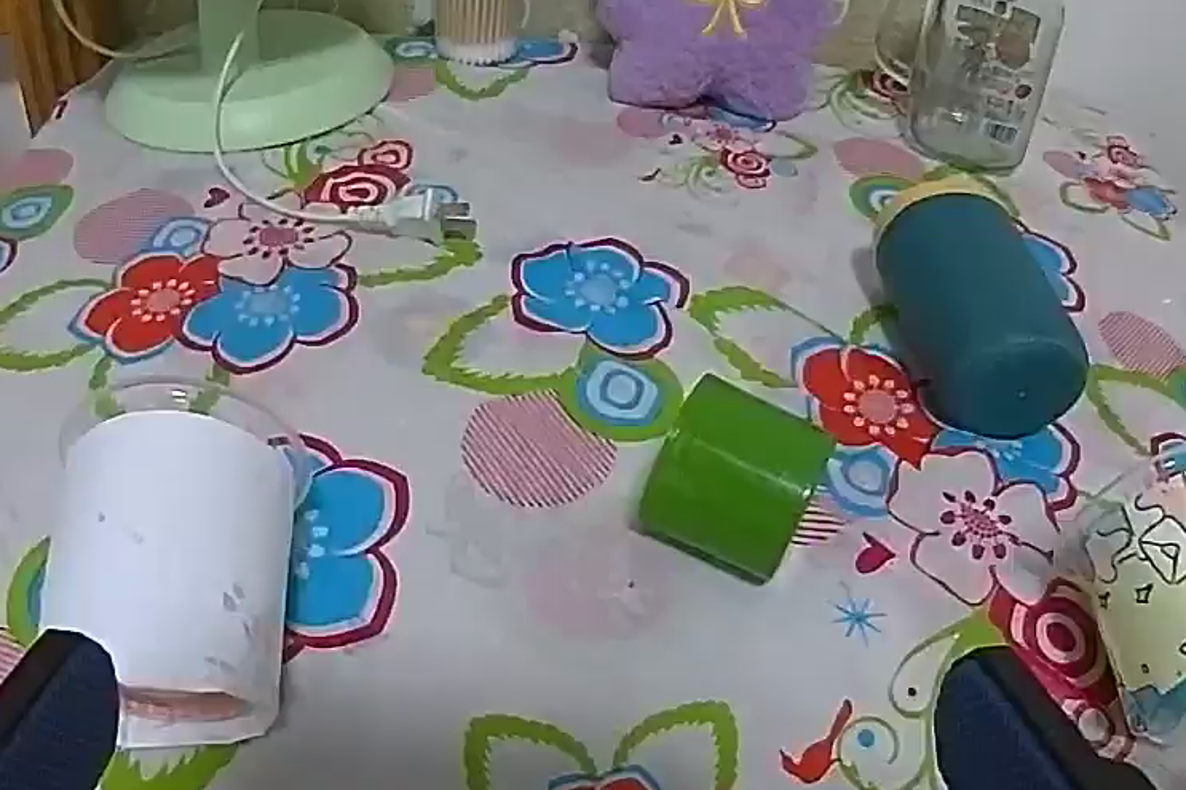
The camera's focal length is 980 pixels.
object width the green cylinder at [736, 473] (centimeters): 4.6
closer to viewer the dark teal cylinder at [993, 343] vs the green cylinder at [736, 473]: green cylinder
